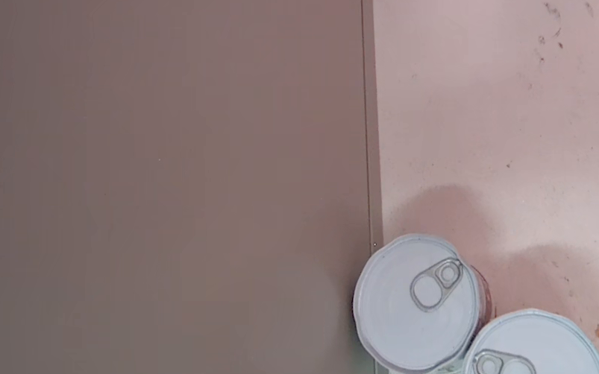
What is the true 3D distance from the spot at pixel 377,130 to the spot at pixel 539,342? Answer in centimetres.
Roughly 20.4cm in a straight line.
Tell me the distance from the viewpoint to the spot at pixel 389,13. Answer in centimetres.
Maybe 43.1cm.
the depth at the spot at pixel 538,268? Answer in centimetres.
Looks like 30.3cm.
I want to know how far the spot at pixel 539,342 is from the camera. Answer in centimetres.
It's roughly 23.7cm from the lens.
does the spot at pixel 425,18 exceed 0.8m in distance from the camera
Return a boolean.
false
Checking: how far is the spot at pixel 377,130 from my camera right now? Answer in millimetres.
Depth: 392mm.
